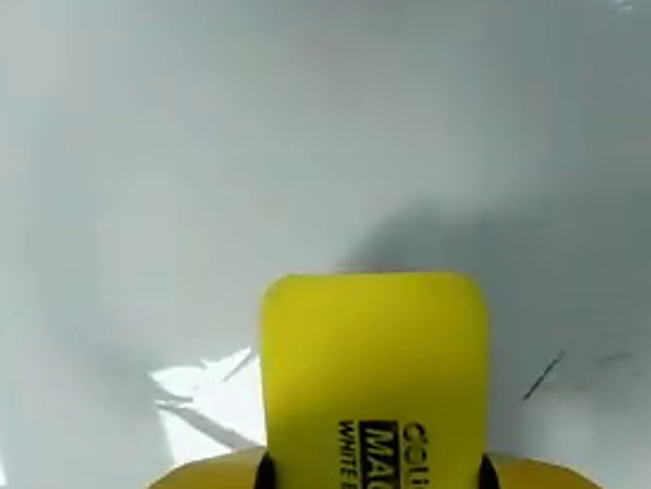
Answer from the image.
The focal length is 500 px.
depth to the point at (313, 349) (centimeters): 10
measured depth of the point at (571, 435) (centimeters): 15
measured depth of the point at (330, 454) (centimeters): 10
